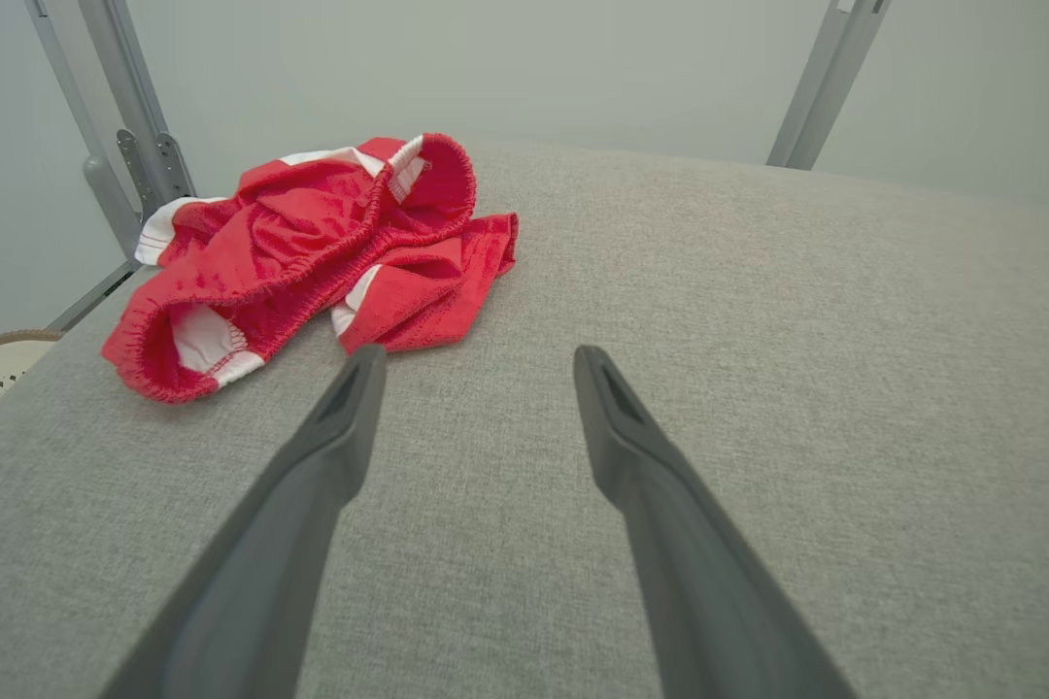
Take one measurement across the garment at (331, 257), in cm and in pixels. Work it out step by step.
Actual size ≈ 17.9 cm
Edge pixels: (129, 302), (516, 216)
Size in the image = √((516 - 129)² + (302 - 216)²) = 396 px
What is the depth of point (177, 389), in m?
0.19
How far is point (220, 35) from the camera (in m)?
0.69
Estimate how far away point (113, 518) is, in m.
0.17
